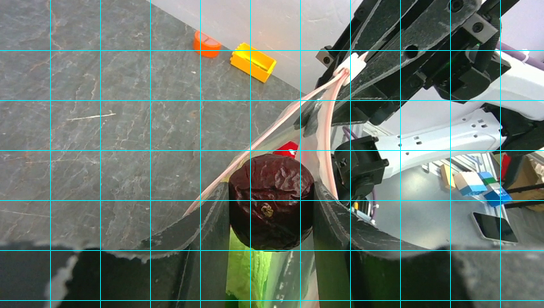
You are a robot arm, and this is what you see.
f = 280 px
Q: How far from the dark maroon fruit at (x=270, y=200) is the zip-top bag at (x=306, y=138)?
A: approximately 50mm
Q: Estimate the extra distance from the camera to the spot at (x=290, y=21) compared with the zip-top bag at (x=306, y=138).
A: approximately 500mm
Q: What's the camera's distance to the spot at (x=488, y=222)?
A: approximately 726mm
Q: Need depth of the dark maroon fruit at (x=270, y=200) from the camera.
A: approximately 132mm
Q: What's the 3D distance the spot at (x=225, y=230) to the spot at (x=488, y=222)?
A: approximately 855mm
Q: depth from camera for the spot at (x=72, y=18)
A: approximately 562mm
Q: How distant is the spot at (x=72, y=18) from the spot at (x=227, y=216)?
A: approximately 666mm
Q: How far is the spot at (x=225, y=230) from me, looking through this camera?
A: approximately 117mm
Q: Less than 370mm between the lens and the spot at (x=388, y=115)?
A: yes
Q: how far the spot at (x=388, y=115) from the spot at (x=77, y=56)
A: approximately 569mm
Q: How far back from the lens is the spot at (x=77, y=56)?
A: approximately 514mm
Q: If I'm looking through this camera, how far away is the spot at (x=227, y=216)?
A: approximately 122mm
